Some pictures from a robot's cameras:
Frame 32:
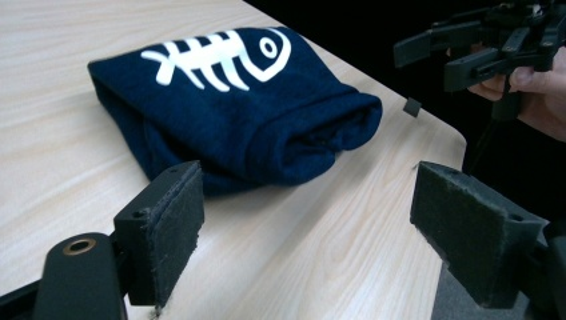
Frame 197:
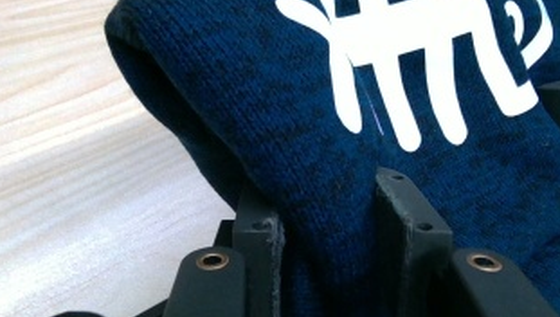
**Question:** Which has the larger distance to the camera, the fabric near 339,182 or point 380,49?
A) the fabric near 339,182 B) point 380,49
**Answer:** B

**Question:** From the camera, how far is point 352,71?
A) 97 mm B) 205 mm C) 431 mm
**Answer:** A

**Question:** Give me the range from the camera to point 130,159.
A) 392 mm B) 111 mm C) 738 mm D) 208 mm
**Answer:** D

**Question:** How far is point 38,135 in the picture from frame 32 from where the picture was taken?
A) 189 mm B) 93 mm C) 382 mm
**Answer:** A

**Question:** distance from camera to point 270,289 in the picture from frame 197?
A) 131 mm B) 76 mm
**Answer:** B

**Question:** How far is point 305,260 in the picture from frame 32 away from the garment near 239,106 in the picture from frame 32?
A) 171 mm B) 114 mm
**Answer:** B

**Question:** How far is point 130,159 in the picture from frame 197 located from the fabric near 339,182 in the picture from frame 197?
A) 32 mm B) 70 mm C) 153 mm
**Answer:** C

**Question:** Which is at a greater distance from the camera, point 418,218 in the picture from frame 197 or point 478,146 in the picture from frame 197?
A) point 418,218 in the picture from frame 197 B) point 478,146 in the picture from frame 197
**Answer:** B

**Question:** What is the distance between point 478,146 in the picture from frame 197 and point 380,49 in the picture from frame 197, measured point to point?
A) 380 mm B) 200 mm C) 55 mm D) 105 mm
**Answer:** C

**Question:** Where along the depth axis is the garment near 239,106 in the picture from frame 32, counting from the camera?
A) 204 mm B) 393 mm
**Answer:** A

